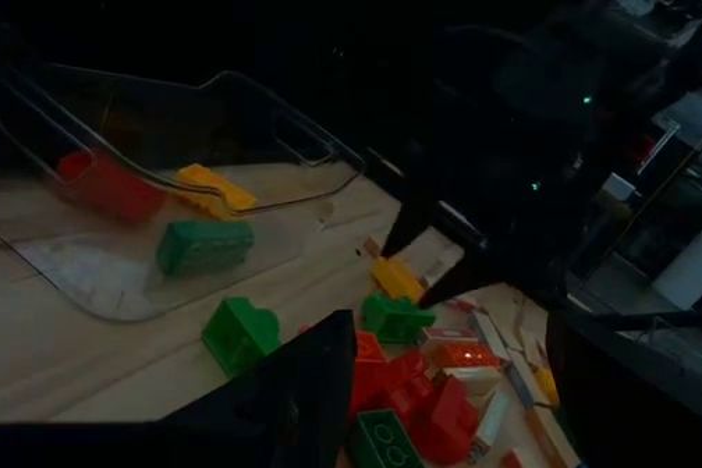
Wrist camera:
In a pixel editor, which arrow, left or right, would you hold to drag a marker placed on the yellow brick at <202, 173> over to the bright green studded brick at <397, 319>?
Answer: Right.
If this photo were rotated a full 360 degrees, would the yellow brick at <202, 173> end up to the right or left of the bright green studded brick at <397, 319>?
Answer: Left.
